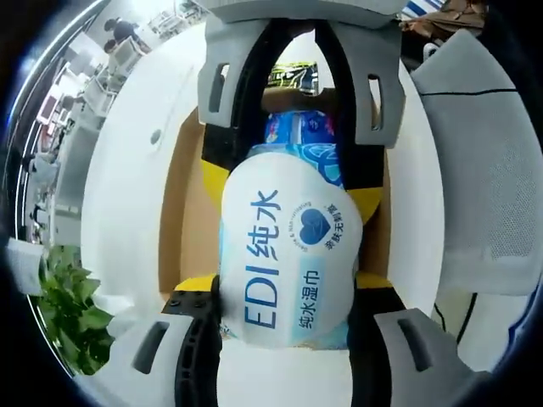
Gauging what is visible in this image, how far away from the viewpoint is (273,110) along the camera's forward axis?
22.4 centimetres

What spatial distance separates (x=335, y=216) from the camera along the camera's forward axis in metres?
0.082

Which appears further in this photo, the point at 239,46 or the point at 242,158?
the point at 242,158

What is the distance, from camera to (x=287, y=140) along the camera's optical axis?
20.8 cm

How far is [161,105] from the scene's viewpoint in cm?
37.3

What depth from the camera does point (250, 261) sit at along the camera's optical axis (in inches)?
3.38

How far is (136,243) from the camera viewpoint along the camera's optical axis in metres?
0.307

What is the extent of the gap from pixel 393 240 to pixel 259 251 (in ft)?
0.727

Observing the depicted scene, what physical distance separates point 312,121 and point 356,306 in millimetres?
203

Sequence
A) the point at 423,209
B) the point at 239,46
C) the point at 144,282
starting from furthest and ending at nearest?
1. the point at 144,282
2. the point at 423,209
3. the point at 239,46

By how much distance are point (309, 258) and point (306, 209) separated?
2.3cm

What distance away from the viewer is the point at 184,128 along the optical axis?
0.900 feet

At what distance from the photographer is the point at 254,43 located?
6.1 centimetres

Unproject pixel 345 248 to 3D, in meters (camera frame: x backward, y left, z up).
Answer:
(-0.079, -0.032, -0.024)

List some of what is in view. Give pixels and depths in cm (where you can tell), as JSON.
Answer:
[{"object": "round white table", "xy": [128, 170], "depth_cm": 35.5}, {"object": "open cardboard shoe box", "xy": [182, 213], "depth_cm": 27.1}, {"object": "yellow-green packet", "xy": [293, 76], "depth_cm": 29.5}, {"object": "grey mesh chair", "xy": [484, 161]}]

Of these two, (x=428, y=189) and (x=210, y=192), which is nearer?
(x=210, y=192)

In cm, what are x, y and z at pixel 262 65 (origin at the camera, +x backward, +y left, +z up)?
(-7.5, 0.9, 6.8)
